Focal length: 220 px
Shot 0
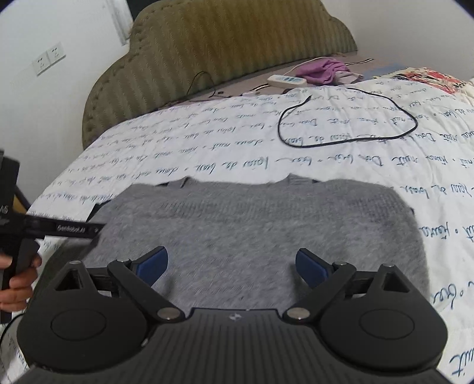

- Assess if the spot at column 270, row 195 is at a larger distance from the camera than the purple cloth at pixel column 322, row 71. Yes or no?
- No
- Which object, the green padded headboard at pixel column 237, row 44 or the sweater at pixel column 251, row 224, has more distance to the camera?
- The green padded headboard
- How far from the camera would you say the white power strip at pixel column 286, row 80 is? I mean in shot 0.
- 76.3 centimetres
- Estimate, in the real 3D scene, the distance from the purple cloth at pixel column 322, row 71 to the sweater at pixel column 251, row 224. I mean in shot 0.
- 81.5 centimetres
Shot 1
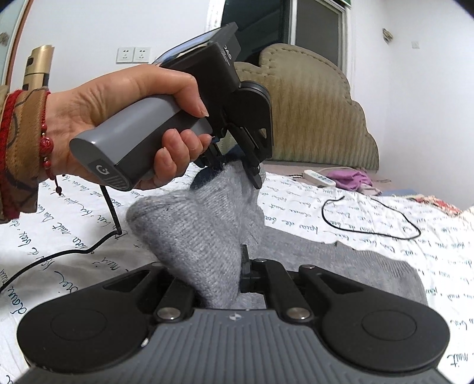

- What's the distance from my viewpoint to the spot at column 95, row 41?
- 72.8 centimetres
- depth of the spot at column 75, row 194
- 38.8 centimetres
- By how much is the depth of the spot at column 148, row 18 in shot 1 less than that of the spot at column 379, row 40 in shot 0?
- 38.4 centimetres
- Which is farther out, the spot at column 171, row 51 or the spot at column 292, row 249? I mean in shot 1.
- The spot at column 292, row 249
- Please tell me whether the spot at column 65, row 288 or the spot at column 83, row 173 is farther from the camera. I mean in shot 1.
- The spot at column 65, row 288
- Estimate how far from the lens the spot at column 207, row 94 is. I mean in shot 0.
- 99.5 centimetres
